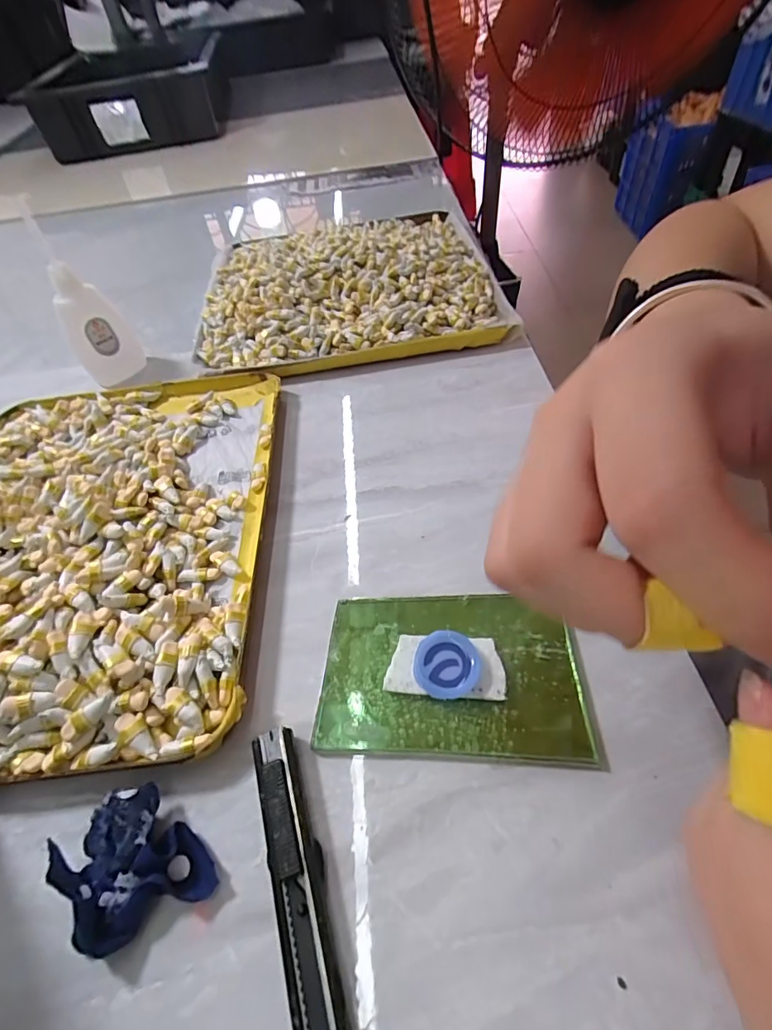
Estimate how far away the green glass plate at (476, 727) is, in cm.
19.2
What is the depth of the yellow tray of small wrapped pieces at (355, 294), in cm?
39.8
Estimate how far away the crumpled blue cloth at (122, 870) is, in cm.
15.6
